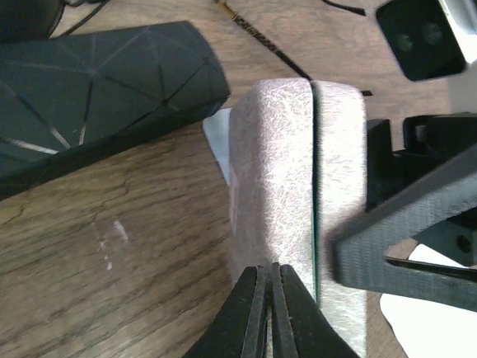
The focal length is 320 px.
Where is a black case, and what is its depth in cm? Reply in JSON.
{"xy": [85, 97], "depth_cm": 13.8}
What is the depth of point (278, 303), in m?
0.070
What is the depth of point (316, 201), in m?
0.100
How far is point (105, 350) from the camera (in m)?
0.140
